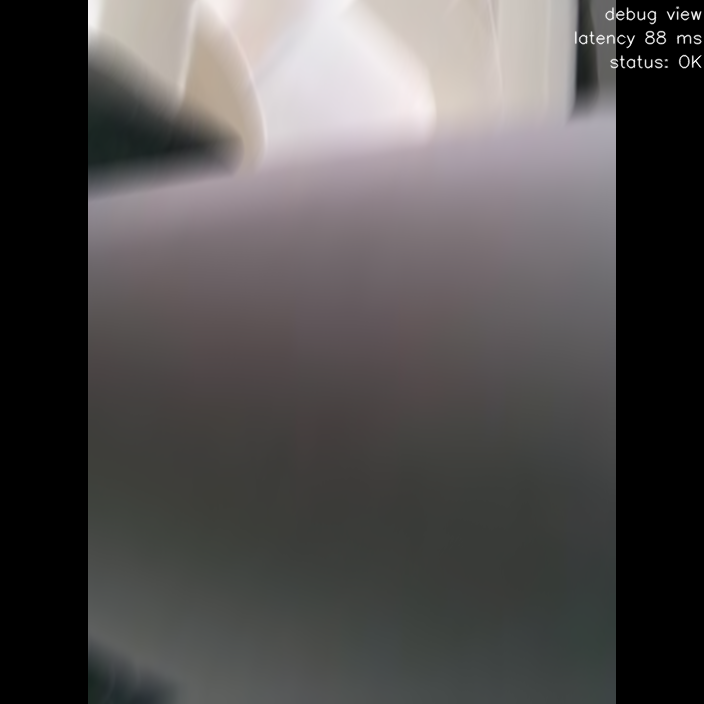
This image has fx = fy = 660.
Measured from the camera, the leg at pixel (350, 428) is 48 mm away.
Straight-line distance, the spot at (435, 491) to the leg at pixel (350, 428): 8 mm.
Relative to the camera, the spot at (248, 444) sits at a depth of 52 mm.
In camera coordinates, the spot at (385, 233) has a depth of 51 mm.
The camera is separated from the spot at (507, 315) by 46 mm.
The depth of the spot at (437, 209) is 51 mm.
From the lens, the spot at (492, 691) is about 46 mm away.
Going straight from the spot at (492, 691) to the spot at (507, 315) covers 25 mm.
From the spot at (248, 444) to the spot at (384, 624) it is 16 mm.
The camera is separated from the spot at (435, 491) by 46 mm.
